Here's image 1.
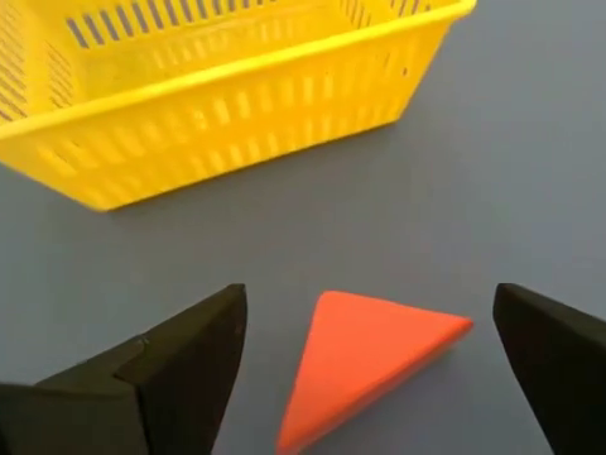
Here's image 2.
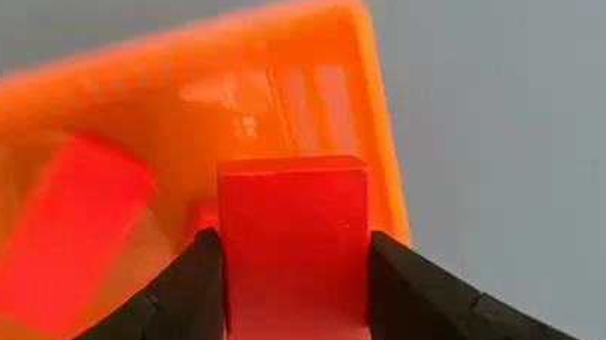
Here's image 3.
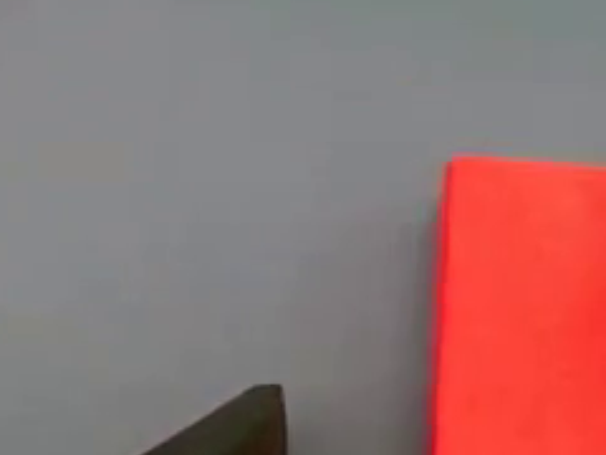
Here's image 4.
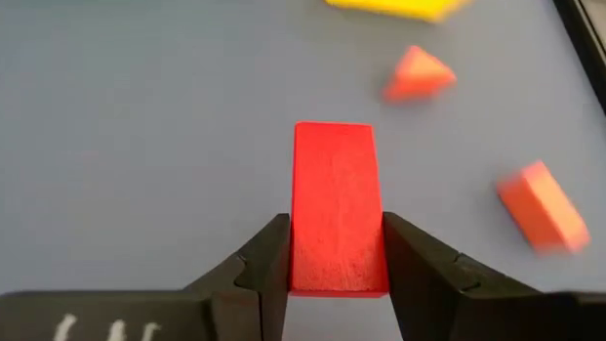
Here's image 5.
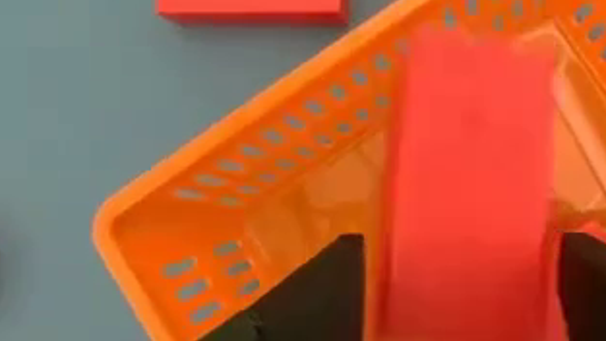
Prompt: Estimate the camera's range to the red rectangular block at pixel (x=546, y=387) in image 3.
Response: The distance between the lens and the red rectangular block at pixel (x=546, y=387) in image 3 is 9.6 centimetres.

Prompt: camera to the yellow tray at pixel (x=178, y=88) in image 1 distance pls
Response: The yellow tray at pixel (x=178, y=88) in image 1 appears at a camera distance of 10.9 centimetres.

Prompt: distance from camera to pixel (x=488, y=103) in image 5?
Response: The distance between the lens and pixel (x=488, y=103) in image 5 is 10.1 centimetres.

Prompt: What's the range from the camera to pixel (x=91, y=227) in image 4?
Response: From the look of it, pixel (x=91, y=227) in image 4 is 18.2 centimetres from the camera.

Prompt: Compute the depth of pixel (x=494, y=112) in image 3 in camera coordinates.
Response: From where the picture was taken, pixel (x=494, y=112) in image 3 is about 14.1 centimetres away.

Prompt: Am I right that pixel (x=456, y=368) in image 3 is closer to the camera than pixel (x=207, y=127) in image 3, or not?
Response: Yes.

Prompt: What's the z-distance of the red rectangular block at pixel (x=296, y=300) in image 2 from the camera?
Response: The red rectangular block at pixel (x=296, y=300) in image 2 sits 9.6 centimetres from the camera.

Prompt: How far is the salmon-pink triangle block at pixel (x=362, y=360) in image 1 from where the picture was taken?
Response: The salmon-pink triangle block at pixel (x=362, y=360) in image 1 appears at a camera distance of 9.7 centimetres.

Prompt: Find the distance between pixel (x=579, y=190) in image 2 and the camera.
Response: From where the picture was taken, pixel (x=579, y=190) in image 2 is about 24.0 centimetres away.

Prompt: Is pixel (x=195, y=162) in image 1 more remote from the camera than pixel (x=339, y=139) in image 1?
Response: No.

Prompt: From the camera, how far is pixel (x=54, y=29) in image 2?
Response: The camera sees pixel (x=54, y=29) in image 2 at a depth of 15.6 centimetres.

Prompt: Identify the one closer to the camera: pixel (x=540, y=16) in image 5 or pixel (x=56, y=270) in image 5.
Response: The nearer to the camera, of pixel (x=540, y=16) in image 5 and pixel (x=56, y=270) in image 5, is pixel (x=540, y=16) in image 5.

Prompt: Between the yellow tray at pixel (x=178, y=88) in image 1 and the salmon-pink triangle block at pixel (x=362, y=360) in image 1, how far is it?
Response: In the real scene, the salmon-pink triangle block at pixel (x=362, y=360) in image 1 and the yellow tray at pixel (x=178, y=88) in image 1 are separated by 8.3 centimetres, point to point.

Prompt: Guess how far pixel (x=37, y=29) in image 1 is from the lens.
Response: The estimated depth of pixel (x=37, y=29) in image 1 from the camera is 16.5 centimetres.

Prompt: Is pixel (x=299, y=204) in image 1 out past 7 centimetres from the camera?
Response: Yes.

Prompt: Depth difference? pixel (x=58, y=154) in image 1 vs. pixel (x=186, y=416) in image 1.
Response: Seen from the camera, pixel (x=58, y=154) in image 1 lies further off than pixel (x=186, y=416) in image 1 by about 4.4 centimetres.

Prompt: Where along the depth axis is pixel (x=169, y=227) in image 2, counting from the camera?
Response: In camera coordinates, pixel (x=169, y=227) in image 2 has a depth of 17.8 centimetres.

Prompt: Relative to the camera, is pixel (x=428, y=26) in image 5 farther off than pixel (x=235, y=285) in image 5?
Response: No.

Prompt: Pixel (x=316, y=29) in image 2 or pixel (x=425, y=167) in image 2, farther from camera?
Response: Between pixel (x=316, y=29) in image 2 and pixel (x=425, y=167) in image 2, the more distant from the lens is pixel (x=425, y=167) in image 2.

